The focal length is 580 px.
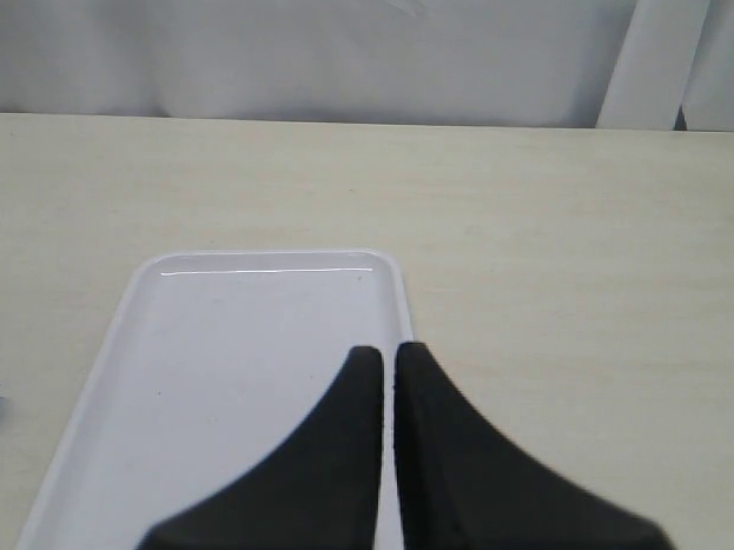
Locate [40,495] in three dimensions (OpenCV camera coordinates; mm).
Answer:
(-163, 110, 298)

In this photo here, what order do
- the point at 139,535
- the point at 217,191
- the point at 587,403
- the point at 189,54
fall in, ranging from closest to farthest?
1. the point at 139,535
2. the point at 587,403
3. the point at 217,191
4. the point at 189,54

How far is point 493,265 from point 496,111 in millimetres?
292

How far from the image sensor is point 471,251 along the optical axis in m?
0.484

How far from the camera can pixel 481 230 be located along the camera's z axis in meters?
0.510

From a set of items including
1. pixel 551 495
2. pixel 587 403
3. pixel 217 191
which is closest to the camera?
pixel 551 495

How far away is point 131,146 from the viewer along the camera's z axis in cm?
62.2

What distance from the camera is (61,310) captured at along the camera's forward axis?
0.416 m

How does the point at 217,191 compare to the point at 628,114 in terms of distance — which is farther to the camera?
the point at 628,114

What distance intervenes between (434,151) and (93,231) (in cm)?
35.0

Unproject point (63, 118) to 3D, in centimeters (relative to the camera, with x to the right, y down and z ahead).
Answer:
(-35.4, -18.3, 67.7)

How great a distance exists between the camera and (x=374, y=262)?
17.85 inches

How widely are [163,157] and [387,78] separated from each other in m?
0.264

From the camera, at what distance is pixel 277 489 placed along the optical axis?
0.066 m

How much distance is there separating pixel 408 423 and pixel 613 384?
324mm

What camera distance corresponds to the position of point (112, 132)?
0.651 meters

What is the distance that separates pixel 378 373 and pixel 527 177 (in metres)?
0.527

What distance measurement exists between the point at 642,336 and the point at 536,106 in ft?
1.195

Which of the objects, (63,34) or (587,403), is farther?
(63,34)

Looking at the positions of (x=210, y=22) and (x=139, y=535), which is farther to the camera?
(x=210, y=22)

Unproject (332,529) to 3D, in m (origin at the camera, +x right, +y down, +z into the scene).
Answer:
(-0.003, 0.024, 0.056)

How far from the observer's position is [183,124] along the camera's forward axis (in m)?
0.674

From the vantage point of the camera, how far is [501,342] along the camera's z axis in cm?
40.1
